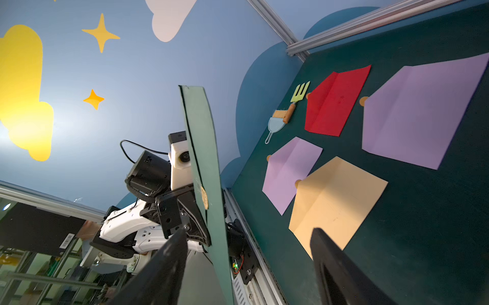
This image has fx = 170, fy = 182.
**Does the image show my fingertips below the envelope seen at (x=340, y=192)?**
Yes.

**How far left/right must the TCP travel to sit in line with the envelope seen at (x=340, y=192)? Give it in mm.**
Something like 222 mm right.

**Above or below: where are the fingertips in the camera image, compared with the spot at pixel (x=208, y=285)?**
The fingertips appear above the spot at pixel (x=208, y=285) in the camera image.

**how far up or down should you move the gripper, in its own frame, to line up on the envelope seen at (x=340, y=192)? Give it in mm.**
It's 190 mm down in the gripper's frame.

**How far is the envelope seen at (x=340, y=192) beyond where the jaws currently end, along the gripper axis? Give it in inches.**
I'd say 9.9 in.

